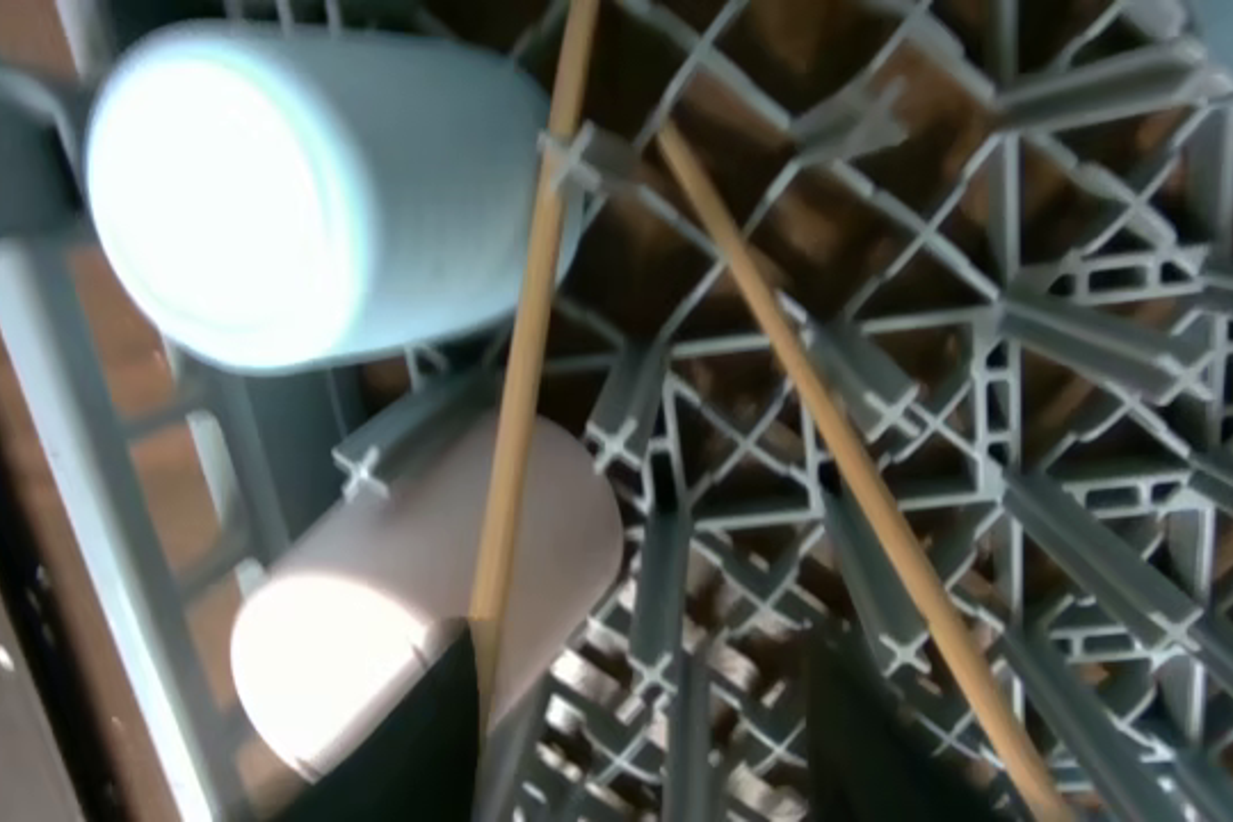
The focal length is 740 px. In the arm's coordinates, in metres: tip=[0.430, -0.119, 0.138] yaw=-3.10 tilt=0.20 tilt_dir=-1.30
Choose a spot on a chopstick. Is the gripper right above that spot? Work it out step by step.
Chopstick: pixel (1021, 761)
Where the gripper would land: (674, 423)
Error right in the image ≈ 0.067 m
Error up in the image ≈ -0.039 m
Image right, in the arm's axes = (cos(yaw), sin(yaw)) = (cos(-3.10), sin(-3.10)) = (-0.999, -0.042)
Image up, in the arm's axes = (-sin(yaw), cos(yaw)) = (0.042, -0.999)
Move = error right × image right + error up × image up = 0.067 × (-0.999, -0.042) + (-0.039) × (0.042, -0.999) = (-0.069, 0.036) m
New position = tip + move = (0.430, -0.119) + (-0.069, 0.036) = (0.361, -0.083) m
Length of the move = √((-0.069)² + 0.036²) = 0.078 m
Lined up (within 0.02 m)? 0.078 ≥ 0.02, so no
